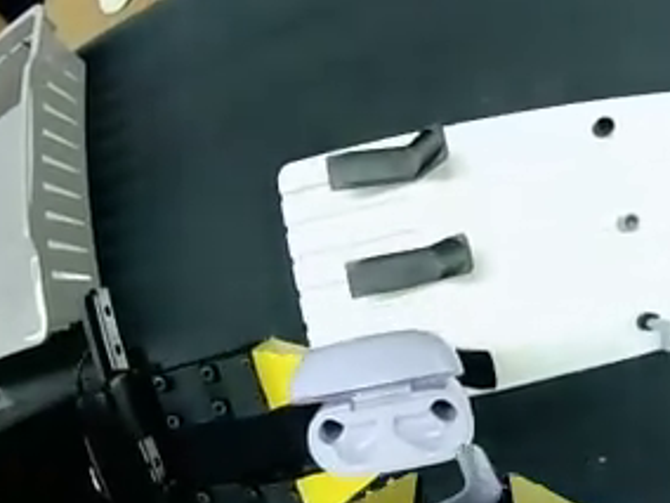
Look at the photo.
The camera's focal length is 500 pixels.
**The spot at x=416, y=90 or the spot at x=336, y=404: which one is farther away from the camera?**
The spot at x=416, y=90.

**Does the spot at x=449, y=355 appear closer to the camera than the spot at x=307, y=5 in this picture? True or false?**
True.

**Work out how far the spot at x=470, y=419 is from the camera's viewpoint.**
13.3 centimeters.

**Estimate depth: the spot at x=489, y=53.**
29.3 centimeters.

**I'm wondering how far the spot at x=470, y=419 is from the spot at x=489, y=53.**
24.7 centimeters.

